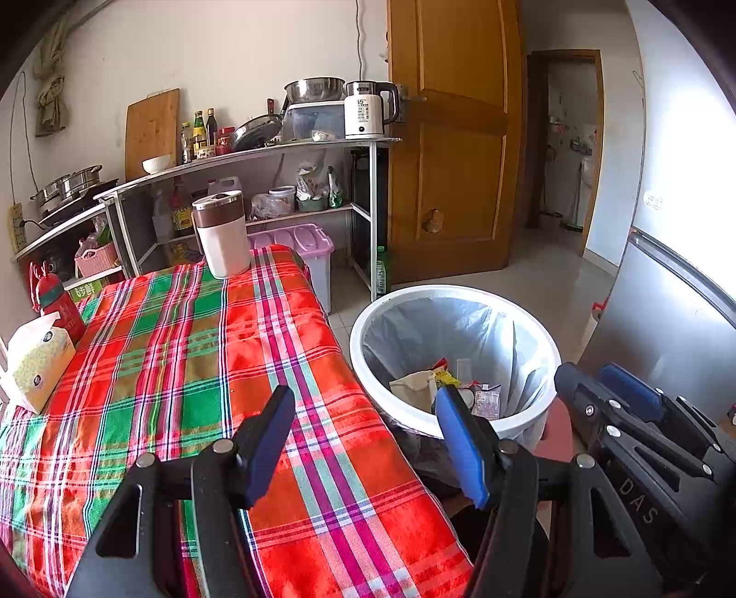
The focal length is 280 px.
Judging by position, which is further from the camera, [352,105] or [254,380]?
[352,105]

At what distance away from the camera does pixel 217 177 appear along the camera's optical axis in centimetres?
108.9

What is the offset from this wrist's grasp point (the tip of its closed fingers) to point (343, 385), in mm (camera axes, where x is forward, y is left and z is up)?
(119, 18, -27)

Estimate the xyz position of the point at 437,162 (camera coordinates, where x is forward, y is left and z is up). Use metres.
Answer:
(1.133, -0.336, 0.708)

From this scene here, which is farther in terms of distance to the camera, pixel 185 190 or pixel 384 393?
pixel 185 190

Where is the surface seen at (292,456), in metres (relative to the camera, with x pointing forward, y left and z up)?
(0.192, 0.054, -0.106)

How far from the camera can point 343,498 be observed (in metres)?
0.166

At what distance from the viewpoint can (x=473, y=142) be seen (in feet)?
3.633

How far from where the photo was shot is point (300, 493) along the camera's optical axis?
0.168 metres

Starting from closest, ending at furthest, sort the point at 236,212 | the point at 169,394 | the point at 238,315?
the point at 169,394 < the point at 238,315 < the point at 236,212

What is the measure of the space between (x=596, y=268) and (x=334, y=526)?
2611 millimetres

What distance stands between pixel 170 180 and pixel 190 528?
1.347 meters

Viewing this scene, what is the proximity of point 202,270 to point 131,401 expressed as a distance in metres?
0.307

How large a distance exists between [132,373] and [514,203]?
1.734 m

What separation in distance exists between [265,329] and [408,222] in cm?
110.5

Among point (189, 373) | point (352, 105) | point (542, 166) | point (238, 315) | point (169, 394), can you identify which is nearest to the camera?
point (169, 394)

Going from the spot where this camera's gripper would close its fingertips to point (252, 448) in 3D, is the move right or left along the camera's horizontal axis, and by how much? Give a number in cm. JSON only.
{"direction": "left", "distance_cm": 3.2}

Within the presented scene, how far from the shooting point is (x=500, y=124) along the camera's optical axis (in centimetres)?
107.2

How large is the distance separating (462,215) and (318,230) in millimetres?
728

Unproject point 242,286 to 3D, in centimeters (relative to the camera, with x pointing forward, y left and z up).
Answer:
(40.6, 18.6, 4.6)

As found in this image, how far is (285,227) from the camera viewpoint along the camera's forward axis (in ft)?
4.133

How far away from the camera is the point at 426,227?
1.311 m

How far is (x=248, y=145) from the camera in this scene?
0.868m

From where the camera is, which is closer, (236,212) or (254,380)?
(254,380)

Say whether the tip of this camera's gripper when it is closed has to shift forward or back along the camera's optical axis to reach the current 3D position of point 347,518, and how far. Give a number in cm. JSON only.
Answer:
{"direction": "forward", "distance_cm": 2.3}

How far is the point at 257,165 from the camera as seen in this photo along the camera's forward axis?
1.175 metres

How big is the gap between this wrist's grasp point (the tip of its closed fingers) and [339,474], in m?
0.096
